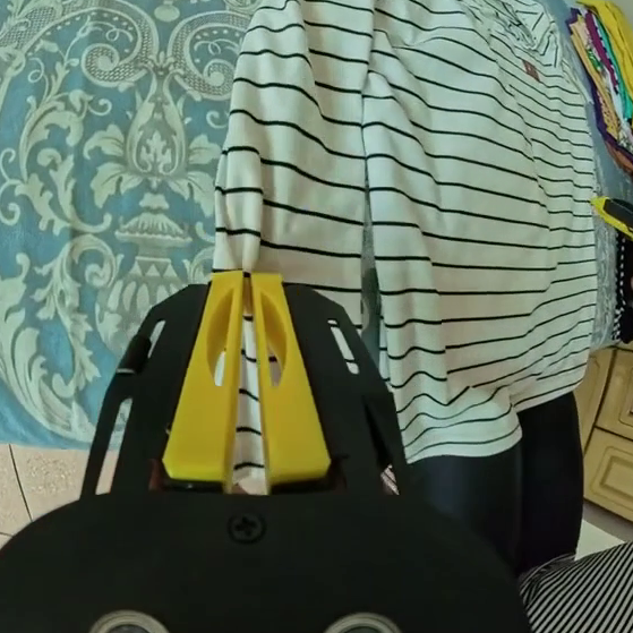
> Which lies at a shorter distance from the camera: the surface at 202,92 or the surface at 36,232?
surface at 36,232
> At what distance from the camera does the surface at 26,102 appear, in cm?
17.9
> How far from the camera would you say the surface at 0,138 is, in cm?
17.4
> Can you measure the surface at 91,103 to the surface at 0,138, in cm?
10.4
> depth of the surface at 119,240
I need it in cm.
25.3
> The surface at 140,86 is how far from the camera, in cm?
23.4
> If I'm looking through this camera, how far away is the surface at 91,103, in cm?
21.4
